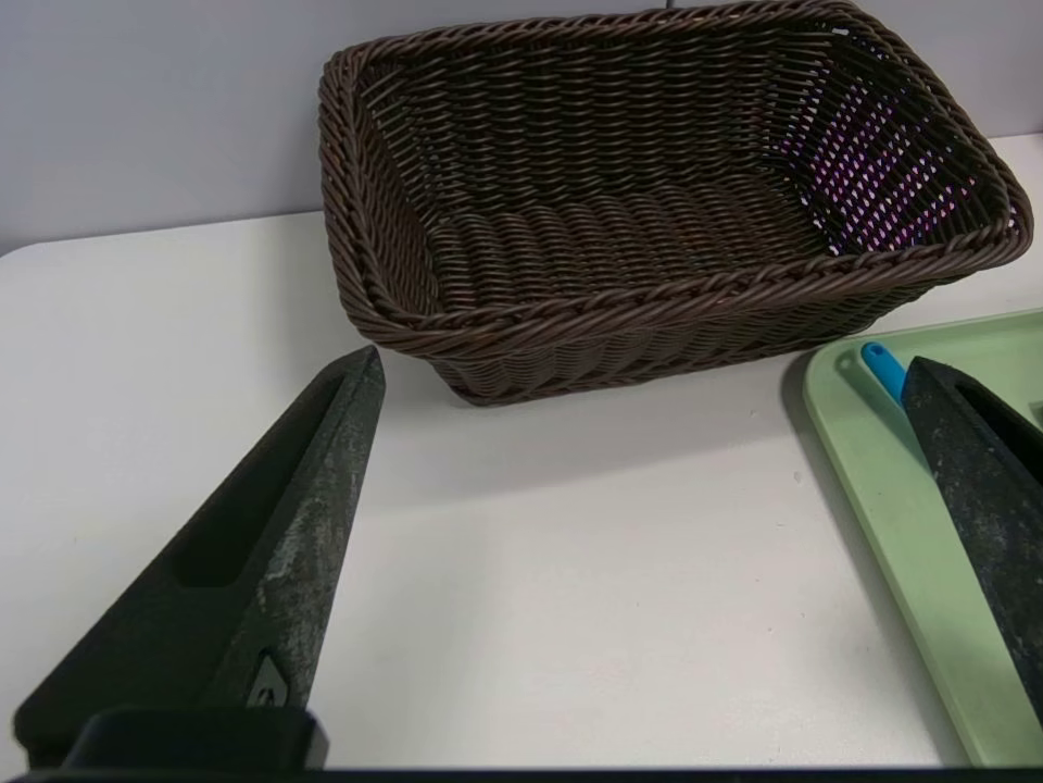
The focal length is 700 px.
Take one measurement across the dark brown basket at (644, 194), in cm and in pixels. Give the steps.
True span ≈ 29.6 cm
Edge pixels: (329, 238), (980, 136)
Span in the image = √((980 − 329)² + (238 − 136)²) = 659 px
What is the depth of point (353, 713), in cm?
27.1
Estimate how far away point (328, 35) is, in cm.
35.3
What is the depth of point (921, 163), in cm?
34.8
